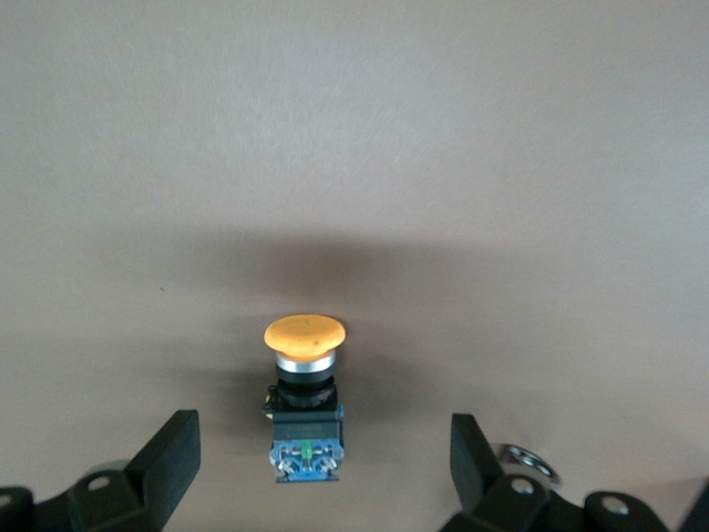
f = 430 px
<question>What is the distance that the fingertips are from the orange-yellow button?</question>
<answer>The distance from the fingertips to the orange-yellow button is 4.9 centimetres.</answer>
